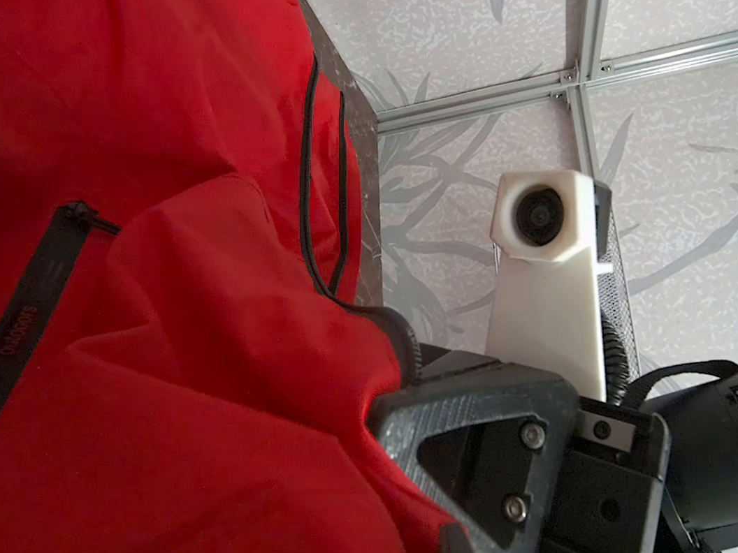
- How far into the scene is pixel (262,109), counting from the camera (mm)? Digits only.
= 368
- the depth at pixel (388,262) (mm)? Digits only.
= 891
- Straight-line distance, pixel (571,265) to pixel (537,187) (mm)? Digits only.
= 30
